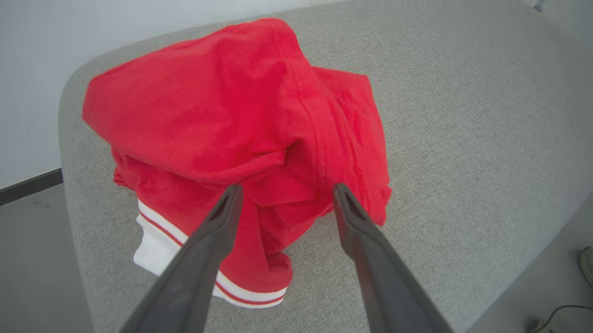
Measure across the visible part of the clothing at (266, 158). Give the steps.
Physical span ~ 17.8 cm
Endpoints: (138, 205), (380, 118)
Span in the image = sqrt((380 - 138)**2 + (205 - 118)**2) = 257 px
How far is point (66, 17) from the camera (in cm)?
28.7
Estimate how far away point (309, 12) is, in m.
0.324
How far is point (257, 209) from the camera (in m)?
0.136
